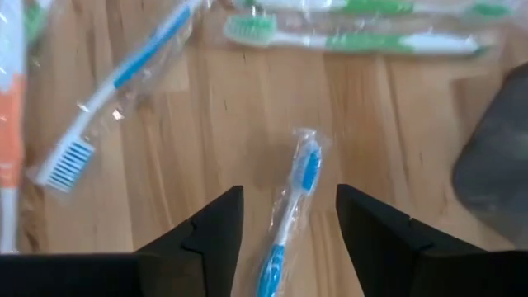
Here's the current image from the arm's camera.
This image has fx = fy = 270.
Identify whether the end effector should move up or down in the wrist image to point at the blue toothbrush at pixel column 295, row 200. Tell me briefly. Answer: Down, toward the blue toothbrush at pixel column 295, row 200.
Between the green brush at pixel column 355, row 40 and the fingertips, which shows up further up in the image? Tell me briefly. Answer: In the image, the green brush at pixel column 355, row 40 appears further up.
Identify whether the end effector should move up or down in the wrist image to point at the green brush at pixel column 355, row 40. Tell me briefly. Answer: Up, toward the green brush at pixel column 355, row 40.
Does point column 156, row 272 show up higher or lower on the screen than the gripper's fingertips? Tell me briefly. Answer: In the frame, point column 156, row 272 appears lower than the gripper's fingertips.
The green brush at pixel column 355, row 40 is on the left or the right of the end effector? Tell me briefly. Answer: Right.
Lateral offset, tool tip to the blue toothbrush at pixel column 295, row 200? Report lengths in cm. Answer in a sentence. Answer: My estimate is 0.6 cm to the right.
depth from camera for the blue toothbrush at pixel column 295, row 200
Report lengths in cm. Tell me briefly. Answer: 16.3 cm or so.
